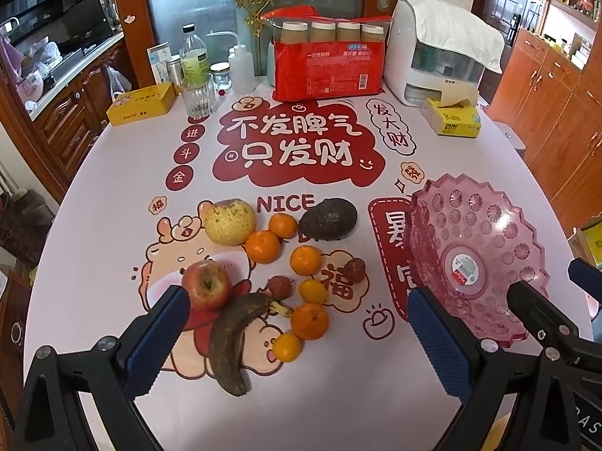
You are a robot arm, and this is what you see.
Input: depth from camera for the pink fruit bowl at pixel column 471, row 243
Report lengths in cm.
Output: 36.8
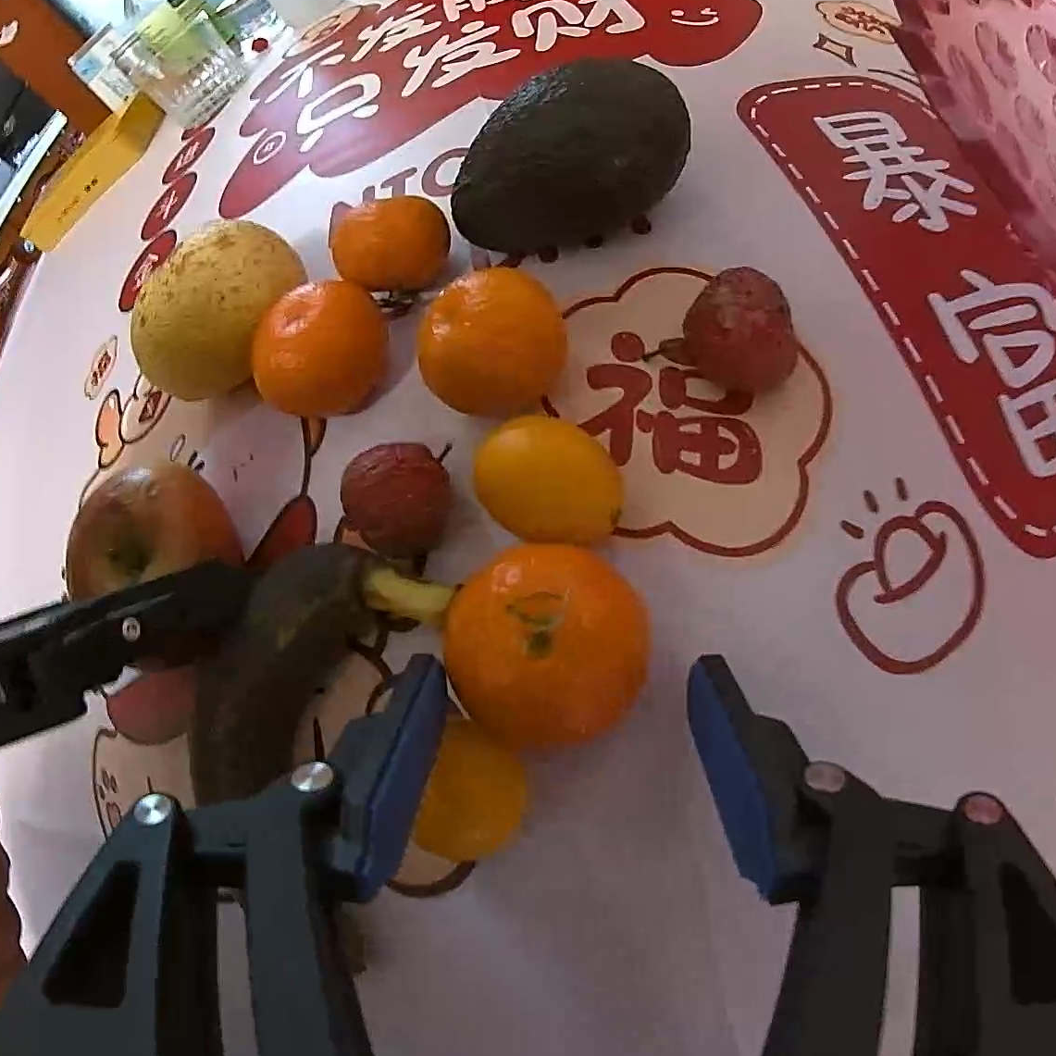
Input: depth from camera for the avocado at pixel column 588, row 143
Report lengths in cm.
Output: 13.2
